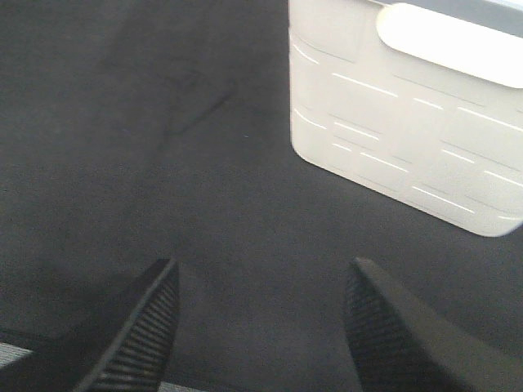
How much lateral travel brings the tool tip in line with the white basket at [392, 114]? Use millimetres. Maybe 94mm right.
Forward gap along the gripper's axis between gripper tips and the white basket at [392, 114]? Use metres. I'd say 0.178m.
